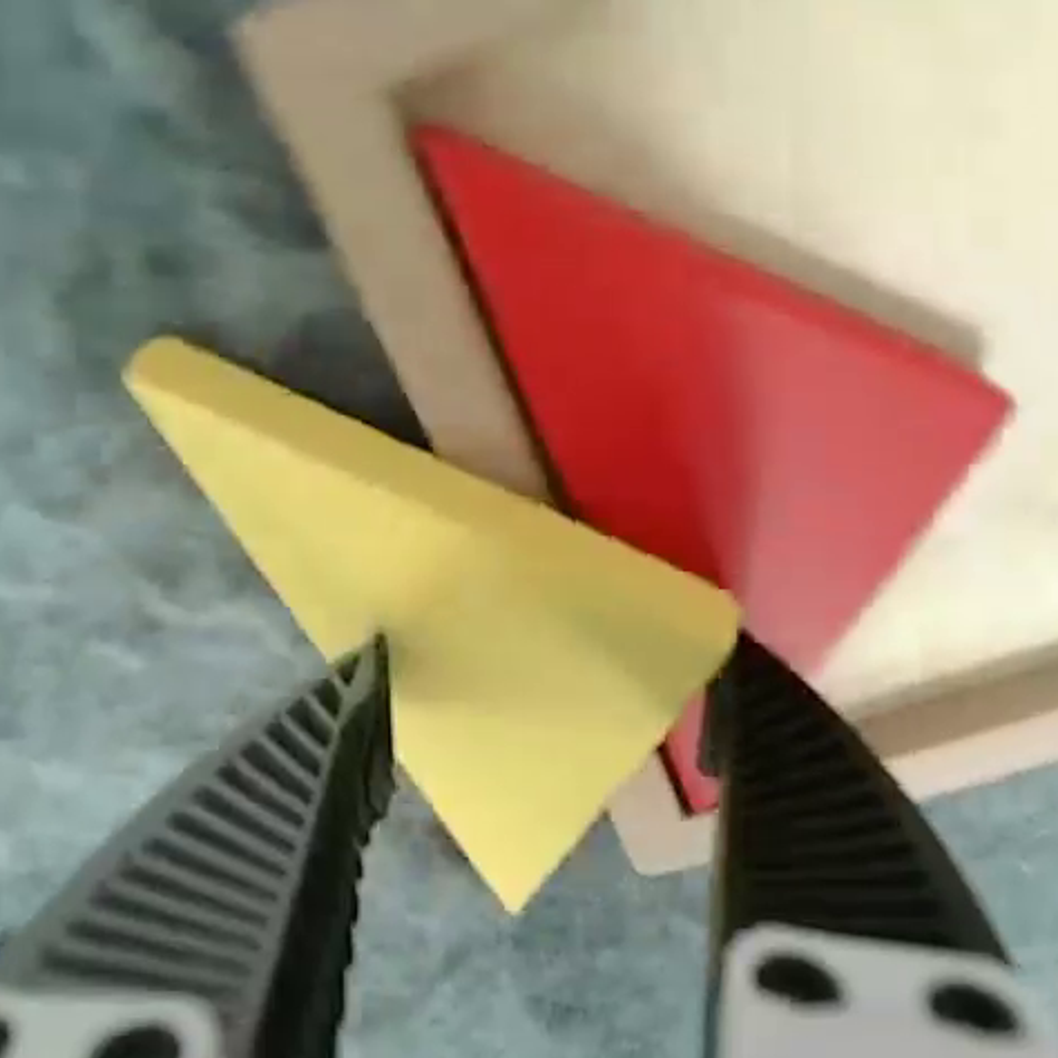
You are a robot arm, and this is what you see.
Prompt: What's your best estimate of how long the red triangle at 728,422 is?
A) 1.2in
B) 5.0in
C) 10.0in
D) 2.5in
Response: D

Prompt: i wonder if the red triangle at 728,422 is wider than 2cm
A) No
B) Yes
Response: B

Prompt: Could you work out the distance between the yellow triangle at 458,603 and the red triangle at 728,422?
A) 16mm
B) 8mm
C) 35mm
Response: C

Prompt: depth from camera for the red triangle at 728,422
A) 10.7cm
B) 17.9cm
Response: A

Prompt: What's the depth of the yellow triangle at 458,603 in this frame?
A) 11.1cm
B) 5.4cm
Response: A

